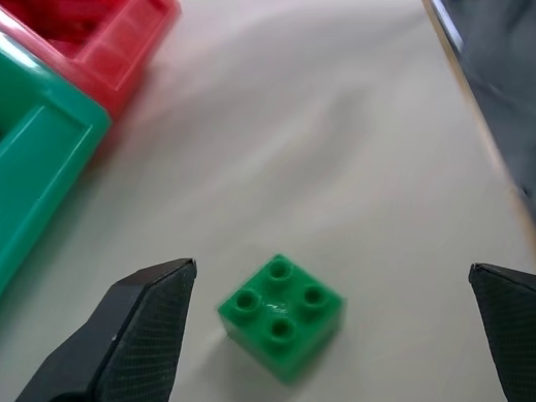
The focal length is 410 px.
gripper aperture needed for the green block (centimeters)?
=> Something like 3.6cm.
